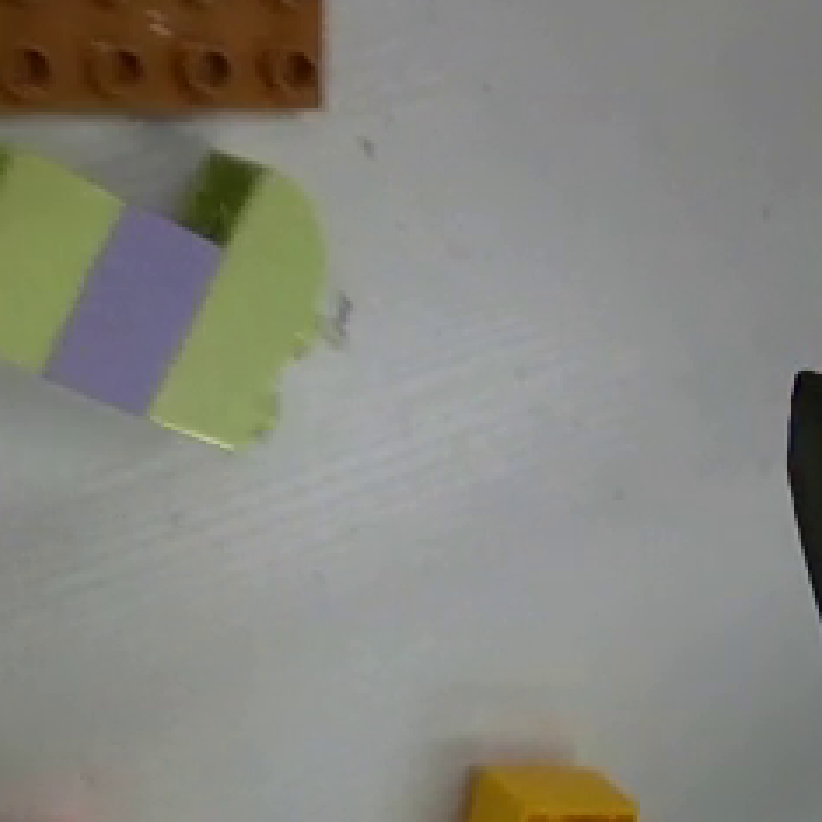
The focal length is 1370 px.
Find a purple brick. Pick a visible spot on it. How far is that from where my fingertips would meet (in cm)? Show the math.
Where the fingertips would meet: pixel (372, 403), depth ~ 14.9 cm
Purple brick: pixel (148, 285), depth ~ 22.5 cm
Forward = object depth - fingertip depth = 22.5 - 14.9 = 7.6 cm
Right of the fingertips ~ -4.0 cm
Down from the fingertips ~ -1.1 cm
Distance = sqrt(forward**2 + right**2 + down**2) = sqrt(7.6**2 + (-4.0)**2 + (-1.1)**2) = 8.7 cm
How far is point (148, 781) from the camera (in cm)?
27.2
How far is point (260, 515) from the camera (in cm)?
27.5
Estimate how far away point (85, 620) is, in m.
0.26
